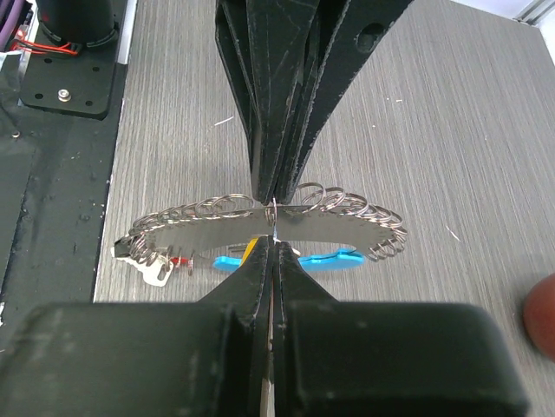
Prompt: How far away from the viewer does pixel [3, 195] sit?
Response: 10.5 inches

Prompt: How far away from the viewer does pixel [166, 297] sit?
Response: 11.0 inches

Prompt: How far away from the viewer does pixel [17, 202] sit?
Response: 10.6 inches

